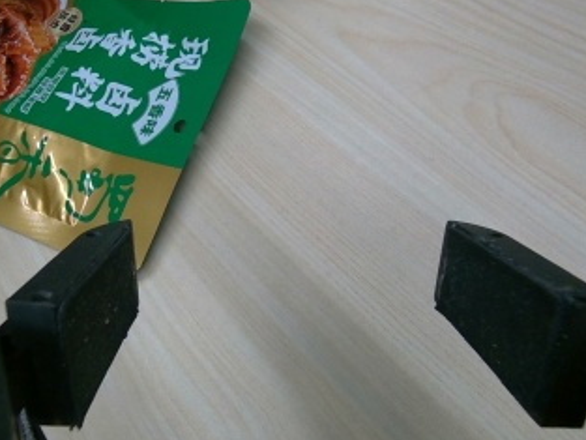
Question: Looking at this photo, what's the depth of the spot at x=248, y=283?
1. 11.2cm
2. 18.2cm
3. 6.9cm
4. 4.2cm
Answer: 2

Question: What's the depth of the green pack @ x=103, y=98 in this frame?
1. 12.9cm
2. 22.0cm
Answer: 2

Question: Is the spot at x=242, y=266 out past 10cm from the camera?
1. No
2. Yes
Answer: 2

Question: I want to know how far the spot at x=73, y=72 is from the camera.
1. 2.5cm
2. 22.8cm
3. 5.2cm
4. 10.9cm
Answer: 2

